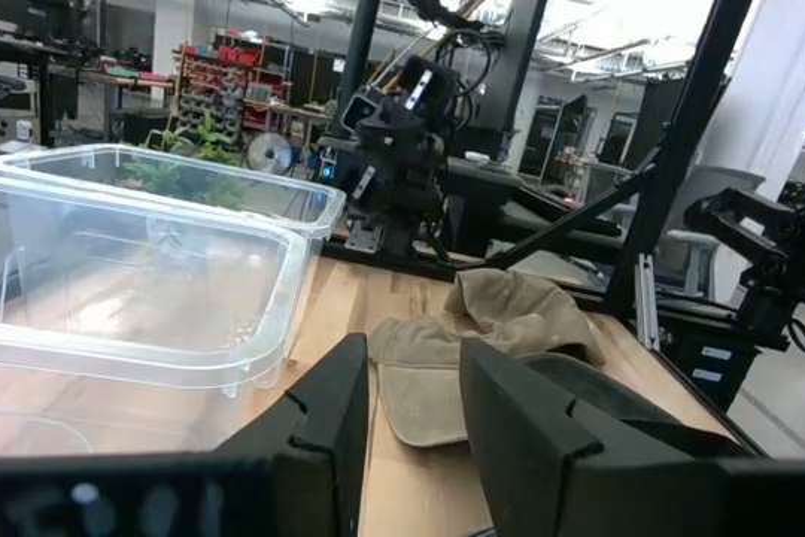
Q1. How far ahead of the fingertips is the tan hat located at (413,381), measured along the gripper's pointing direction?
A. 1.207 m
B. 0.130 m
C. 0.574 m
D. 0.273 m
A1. D.

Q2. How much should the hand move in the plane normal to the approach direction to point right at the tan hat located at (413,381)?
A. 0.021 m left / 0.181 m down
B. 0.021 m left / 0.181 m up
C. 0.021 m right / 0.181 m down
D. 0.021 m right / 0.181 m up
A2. C.

